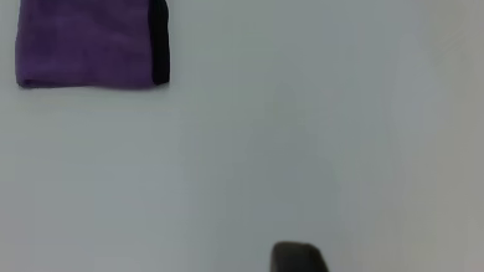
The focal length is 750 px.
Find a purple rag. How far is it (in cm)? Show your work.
Pixel: (92, 29)
Edge pixels: (19, 19), (167, 21)
Span in the image = sqrt((167 - 19)**2 + (21 - 19)**2) = 148 px
True span ~ 11.2 cm
Distance = focal length * true span / span in the image = 750 * 11.2 / 148 = 56.8 cm
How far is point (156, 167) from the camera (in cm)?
52.0
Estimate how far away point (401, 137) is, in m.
0.532
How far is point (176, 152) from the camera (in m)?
0.526
